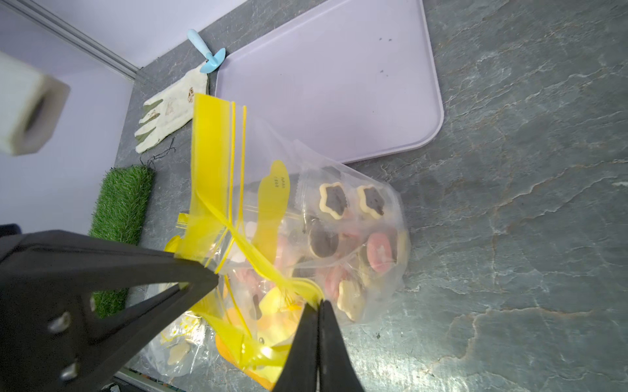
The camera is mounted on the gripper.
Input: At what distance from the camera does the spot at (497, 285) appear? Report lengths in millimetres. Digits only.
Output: 200
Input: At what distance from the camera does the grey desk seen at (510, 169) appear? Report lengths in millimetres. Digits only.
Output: 215
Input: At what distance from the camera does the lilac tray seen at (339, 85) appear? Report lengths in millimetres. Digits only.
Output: 325
